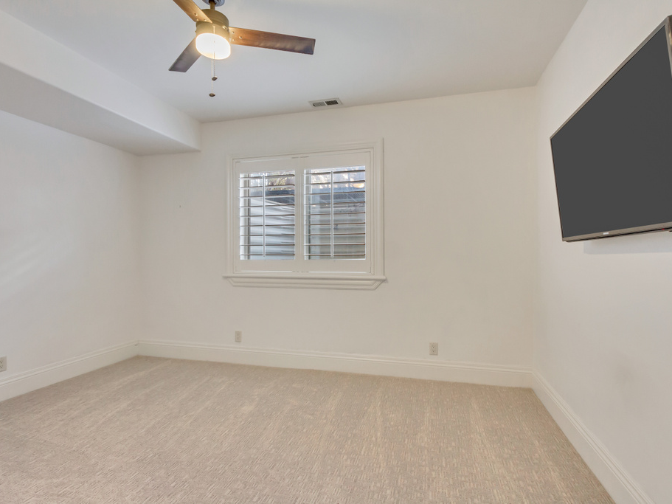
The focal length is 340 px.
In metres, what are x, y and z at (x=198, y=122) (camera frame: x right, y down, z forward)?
(-1.50, -1.42, 3.75)

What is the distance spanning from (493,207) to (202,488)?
9.47 ft

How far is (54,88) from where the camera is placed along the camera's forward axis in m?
2.34

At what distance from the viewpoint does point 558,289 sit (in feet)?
7.63

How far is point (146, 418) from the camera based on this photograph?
2.46 meters

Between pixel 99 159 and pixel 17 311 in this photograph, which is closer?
pixel 17 311

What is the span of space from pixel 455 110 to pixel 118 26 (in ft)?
8.56

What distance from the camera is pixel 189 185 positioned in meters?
3.83

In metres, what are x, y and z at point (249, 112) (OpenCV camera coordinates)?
(-0.88, -1.43, 3.47)

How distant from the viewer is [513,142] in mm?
2901

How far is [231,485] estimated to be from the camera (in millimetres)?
1741

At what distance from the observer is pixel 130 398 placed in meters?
2.79

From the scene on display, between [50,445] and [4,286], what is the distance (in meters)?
1.46

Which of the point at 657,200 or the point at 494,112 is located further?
the point at 494,112

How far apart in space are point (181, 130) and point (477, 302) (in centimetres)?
334

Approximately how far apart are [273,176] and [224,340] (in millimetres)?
1850

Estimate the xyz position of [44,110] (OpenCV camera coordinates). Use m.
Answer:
(-2.27, -1.11, 2.69)

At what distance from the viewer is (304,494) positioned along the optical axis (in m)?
1.66

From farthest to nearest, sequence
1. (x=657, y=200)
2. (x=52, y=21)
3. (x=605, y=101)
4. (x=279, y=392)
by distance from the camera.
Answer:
1. (x=279, y=392)
2. (x=52, y=21)
3. (x=605, y=101)
4. (x=657, y=200)

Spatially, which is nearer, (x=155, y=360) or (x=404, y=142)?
(x=404, y=142)

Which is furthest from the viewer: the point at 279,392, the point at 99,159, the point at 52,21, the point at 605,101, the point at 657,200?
the point at 99,159

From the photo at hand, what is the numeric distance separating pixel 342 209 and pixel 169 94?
1.88 metres

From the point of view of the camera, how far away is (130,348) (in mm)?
3883
